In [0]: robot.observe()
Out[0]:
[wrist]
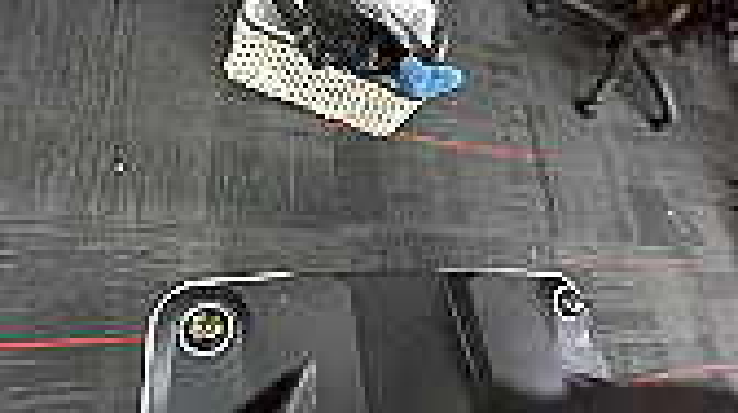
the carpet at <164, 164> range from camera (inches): 28.3
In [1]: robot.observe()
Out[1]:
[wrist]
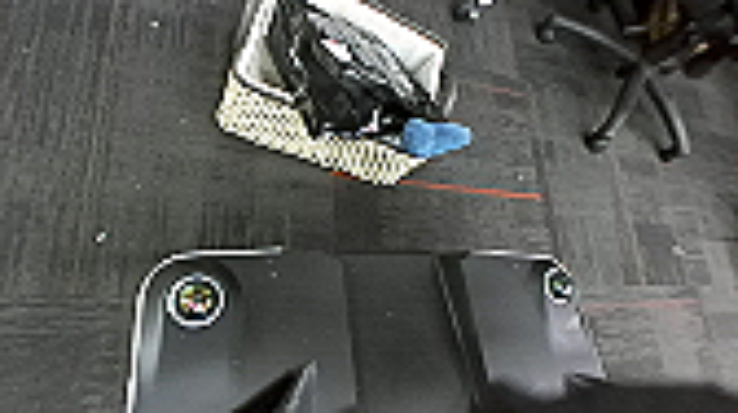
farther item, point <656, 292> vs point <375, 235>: point <656, 292>
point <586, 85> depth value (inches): 53.3
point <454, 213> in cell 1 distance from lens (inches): 37.8
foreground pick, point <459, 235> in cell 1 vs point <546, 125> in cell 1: point <459, 235> in cell 1
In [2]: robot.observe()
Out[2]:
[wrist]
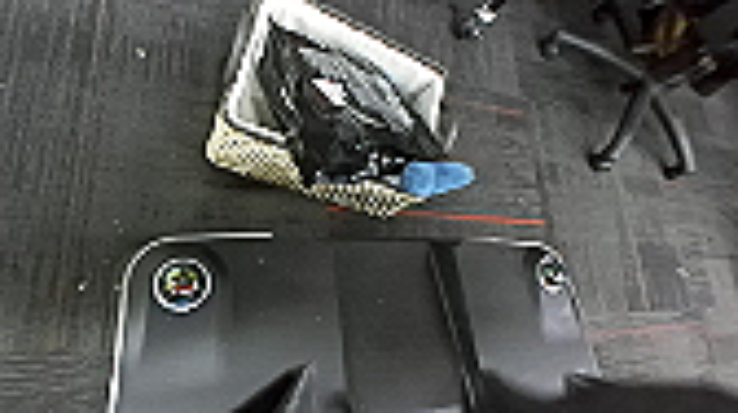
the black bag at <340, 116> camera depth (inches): 21.1
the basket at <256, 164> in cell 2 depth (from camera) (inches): 27.3
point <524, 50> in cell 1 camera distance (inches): 49.5
